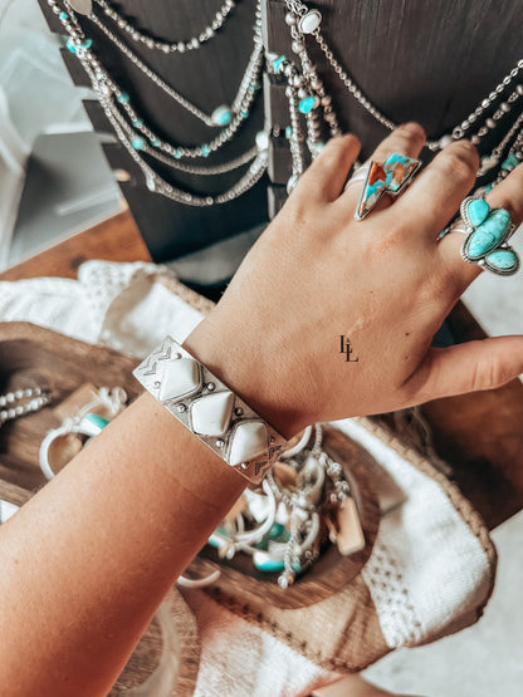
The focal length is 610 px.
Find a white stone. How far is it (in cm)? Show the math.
Position in the image: (211, 413)
Endpoints: (196, 432), (229, 392)
Span in the image = √((229 - 196)² + (432 - 392)²) = 52 px
Real span ≈ 1.7 cm
Depth = focal length · real span / span in the image = 610 · 1.7 / 52 = 19.9 cm
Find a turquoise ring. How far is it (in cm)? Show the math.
Position in the image: (487, 236)
Endpoints: (467, 197), (508, 275)
Span in the image = √((508 - 467)² + (275 - 197)²) = 88 px
Real span ≈ 3.2 cm
Depth = focal length · real span / span in the image = 610 · 3.2 / 88 = 22.2 cm
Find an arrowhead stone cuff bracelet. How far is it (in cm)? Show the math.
Position in the image: (210, 410)
Endpoints: (148, 356), (270, 465)
Span in the image = √((270 - 148)² + (465 - 356)²) = 164 px
Real span ≈ 5.5 cm
Depth = focal length · real span / span in the image = 610 · 5.5 / 164 = 20.5 cm
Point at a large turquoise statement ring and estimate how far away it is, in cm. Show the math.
Position in the image: (385, 181)
Endpoints: (355, 214), (411, 157)
Span in the image = √((411 - 355)² + (214 - 157)²) = 80 px
Real span ≈ 3.1 cm
Depth = focal length · real span / span in the image = 610 · 3.1 / 80 = 23.6 cm
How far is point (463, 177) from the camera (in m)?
0.242
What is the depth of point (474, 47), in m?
0.234
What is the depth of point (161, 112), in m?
0.314
